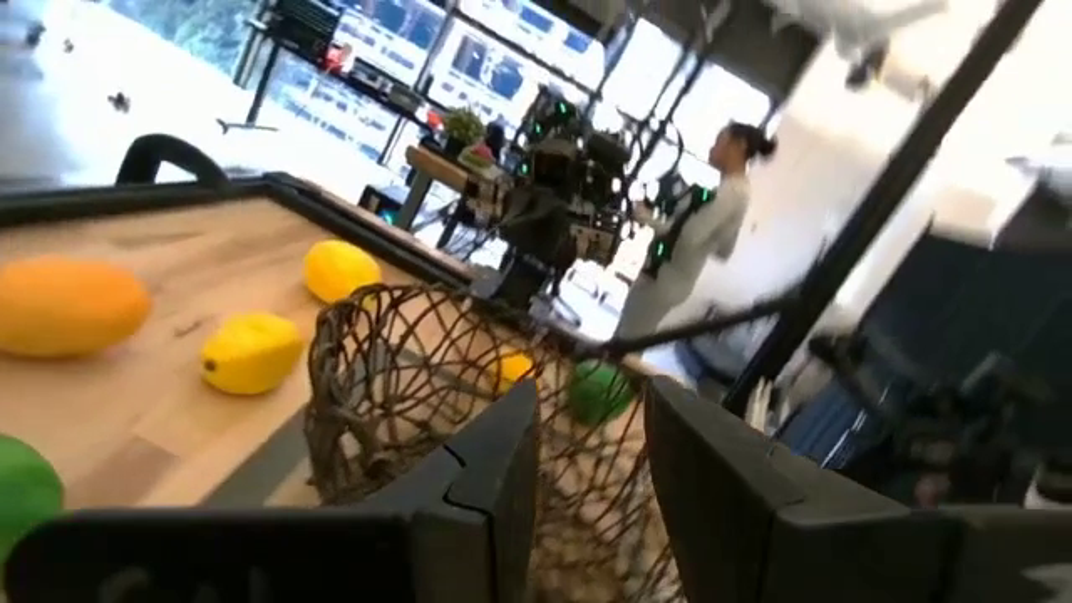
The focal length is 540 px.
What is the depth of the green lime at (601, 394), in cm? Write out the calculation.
True size ≈ 6.9 cm
Opposite edges: (601, 360), (601, 422)
Size in pixels = 422 - 360 = 62 px
Distance = focal length * true size / size in pixels = 540 * 6.9 / 62 = 60.1 cm
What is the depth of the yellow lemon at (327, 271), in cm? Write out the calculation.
True size ≈ 6.7 cm
Opposite edges: (304, 282), (367, 254)
Size in pixels = sqrt((367 - 304)^2 + (282 - 254)^2) = 69 px
Distance = focal length * true size / size in pixels = 540 * 6.7 / 69 = 52.4 cm
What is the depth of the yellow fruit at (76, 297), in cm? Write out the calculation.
True size ≈ 5.6 cm
Opposite edges: (76, 258), (76, 355)
Size in pixels = 355 - 258 = 97 px
Distance = focal length * true size / size in pixels = 540 * 5.6 / 97 = 31.2 cm
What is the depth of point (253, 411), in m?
0.360
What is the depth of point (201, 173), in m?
0.612
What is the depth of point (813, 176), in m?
4.194
